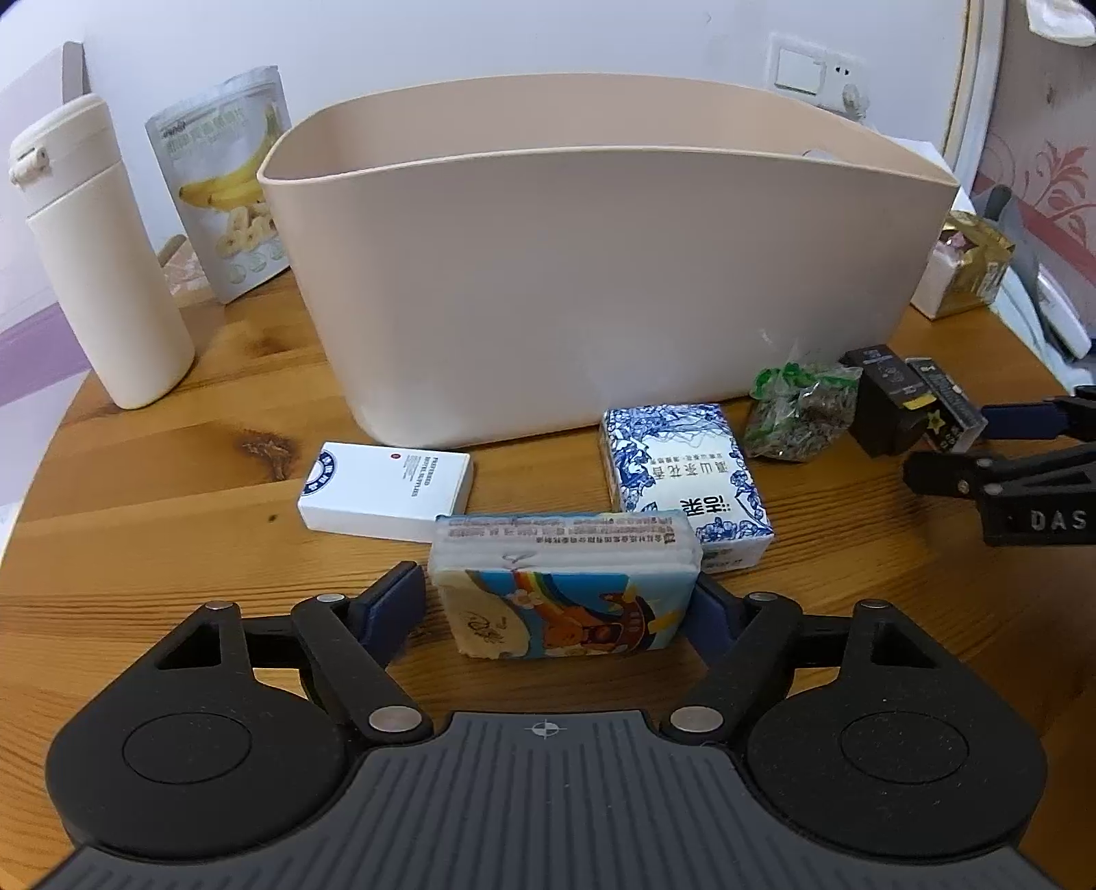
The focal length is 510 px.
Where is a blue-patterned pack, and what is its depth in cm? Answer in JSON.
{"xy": [685, 472], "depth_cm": 16.7}
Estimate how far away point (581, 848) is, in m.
0.04
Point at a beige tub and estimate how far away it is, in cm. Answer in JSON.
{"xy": [603, 274], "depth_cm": 14.2}
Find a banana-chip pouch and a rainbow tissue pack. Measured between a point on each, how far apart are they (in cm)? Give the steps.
Banana-chip pouch: pixel (226, 185), depth ≈ 25.9 cm
Rainbow tissue pack: pixel (568, 589), depth ≈ 11.3 cm
Gap across the image ≈ 30.3 cm
Depth gap = 25.9 - 11.3 = 14.6 cm
Straight-line distance = √(gap across the image² + depth gap²) = √(30.3² + 14.6²) = 33.6 cm
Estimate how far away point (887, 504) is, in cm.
18.1
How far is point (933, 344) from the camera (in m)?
0.27
